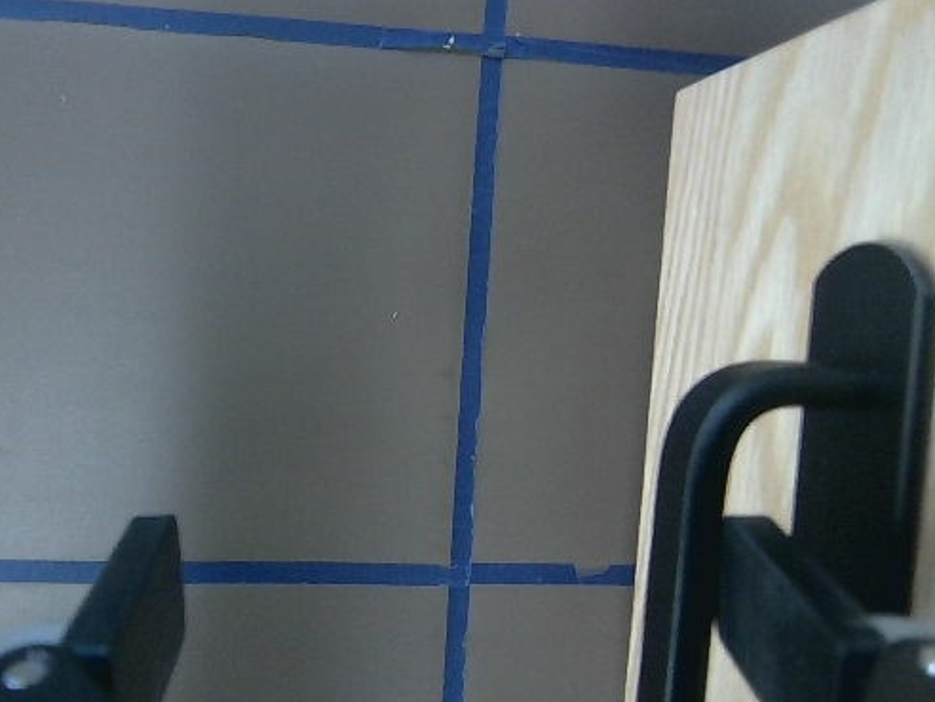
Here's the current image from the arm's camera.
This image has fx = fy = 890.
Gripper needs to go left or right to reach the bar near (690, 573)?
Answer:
right
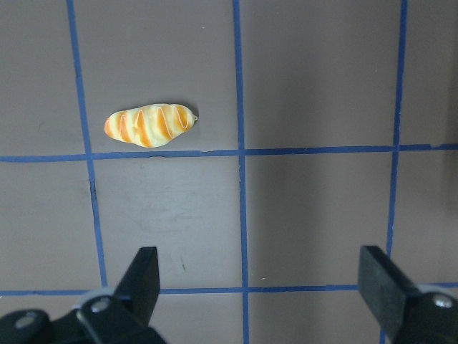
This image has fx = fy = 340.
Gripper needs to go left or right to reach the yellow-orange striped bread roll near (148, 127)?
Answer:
left
